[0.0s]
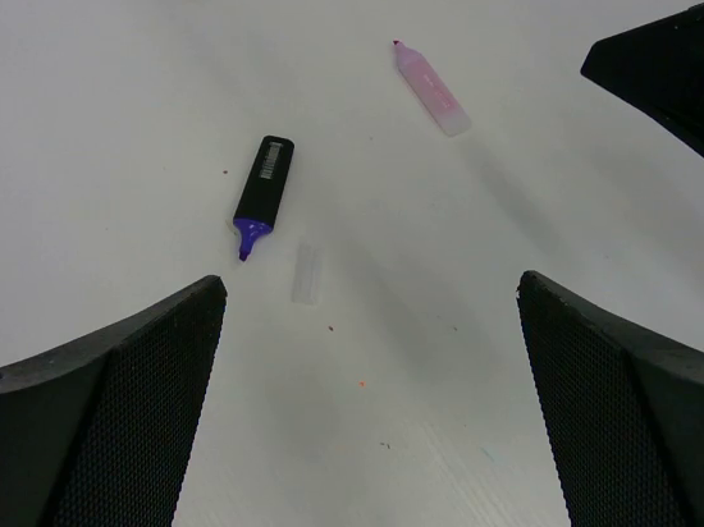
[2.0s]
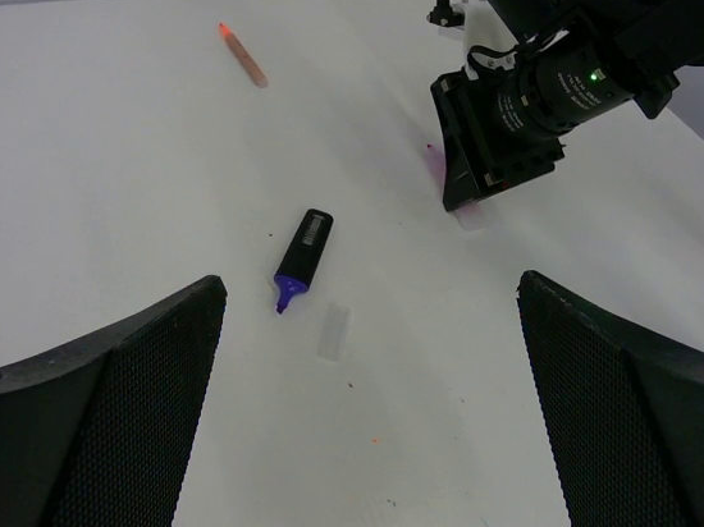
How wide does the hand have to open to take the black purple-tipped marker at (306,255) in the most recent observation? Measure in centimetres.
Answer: Somewhere near 2.7 centimetres.
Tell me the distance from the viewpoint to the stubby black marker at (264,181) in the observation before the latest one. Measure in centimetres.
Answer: Estimated at 34.7 centimetres.
